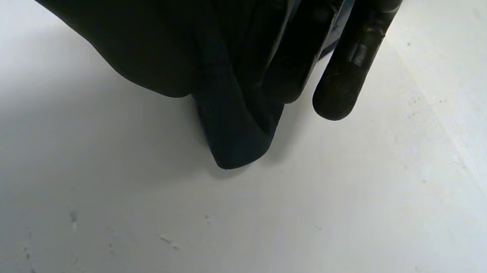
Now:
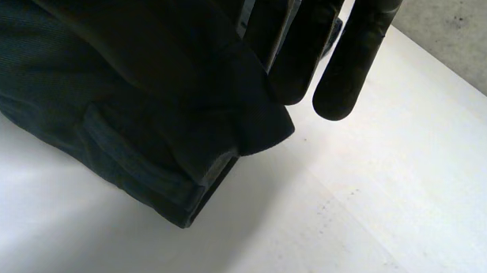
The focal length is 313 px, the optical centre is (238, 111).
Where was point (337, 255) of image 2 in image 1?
[418, 138]
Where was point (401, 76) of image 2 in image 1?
out of view
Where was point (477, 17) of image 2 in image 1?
out of view
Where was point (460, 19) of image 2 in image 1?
out of view
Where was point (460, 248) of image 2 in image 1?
out of view
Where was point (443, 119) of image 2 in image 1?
out of view
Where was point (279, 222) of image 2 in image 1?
[377, 97]
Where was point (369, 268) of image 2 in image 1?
[441, 158]
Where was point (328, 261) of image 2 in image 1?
[410, 139]
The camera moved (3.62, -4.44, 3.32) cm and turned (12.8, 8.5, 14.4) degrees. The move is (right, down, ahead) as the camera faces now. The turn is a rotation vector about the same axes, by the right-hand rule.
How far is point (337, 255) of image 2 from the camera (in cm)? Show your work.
Match in image 1: (418, 138)
Lens distortion: small
With the camera's turn undone = (418, 138) rotated by (-12.8, -8.5, -14.4) degrees = (374, 167)
Parallax in y = 167 − 255 = -88 px
Pixels from centre = 167 − 111 = 56 px
Depth = (focal length × move down − pixels from centre × move ahead) ÷ parallax = (313 × (-4.44) − 56 × 3.32) ÷ (-88) = (-1389.72 − 185.92) ÷ (-88) = -1575.64 ÷ (-88) = 17.9 cm
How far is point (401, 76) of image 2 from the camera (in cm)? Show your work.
Match in image 1: out of view, so can't triangulate
Estimated depth ≈ 43.7 cm
